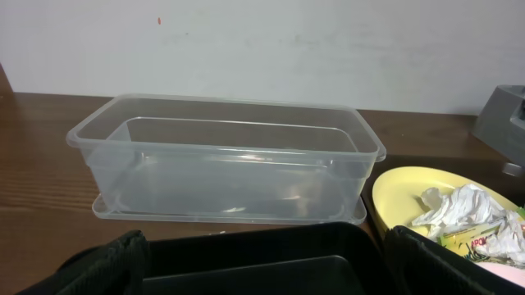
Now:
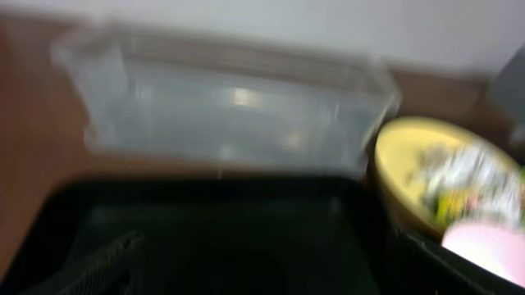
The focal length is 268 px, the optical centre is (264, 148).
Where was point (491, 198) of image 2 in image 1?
[495, 242]
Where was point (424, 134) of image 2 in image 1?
[419, 178]
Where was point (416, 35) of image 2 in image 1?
[398, 85]
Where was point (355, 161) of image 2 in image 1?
[354, 211]
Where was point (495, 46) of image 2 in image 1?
[473, 89]
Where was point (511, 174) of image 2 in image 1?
[510, 213]
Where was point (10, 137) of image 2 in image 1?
[23, 212]
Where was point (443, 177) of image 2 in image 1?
[443, 221]
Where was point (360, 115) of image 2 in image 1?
[352, 169]
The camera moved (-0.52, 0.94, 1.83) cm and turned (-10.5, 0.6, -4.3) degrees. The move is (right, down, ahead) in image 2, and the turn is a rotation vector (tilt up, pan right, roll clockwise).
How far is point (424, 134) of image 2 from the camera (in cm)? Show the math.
Match in image 1: (419, 178)
Lens distortion: small
With the camera's turn undone = (419, 178) rotated by (10.5, -0.6, 4.3) degrees = (413, 140)
Parallax in x = 413 - 424 = -11 px
Pixels from centre = 413 - 264 = 149 px
Depth = (focal length × move right - pixels from centre × move ahead) / parallax = (268 × (-0.52) - 149 × 1.83) / (-11) = (-139.36 - 272.67) / (-11) = -412.03 / (-11) = 37.5 cm
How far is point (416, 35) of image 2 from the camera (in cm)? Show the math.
Match in image 1: (398, 85)
Lens distortion: small
With the camera's turn undone = (398, 85) rotated by (10.5, -0.6, 4.3) degrees = (409, 42)
Parallax in x = 409 - 416 = -7 px, too small to triangulate
Depth by eye ≈ 54.0 cm
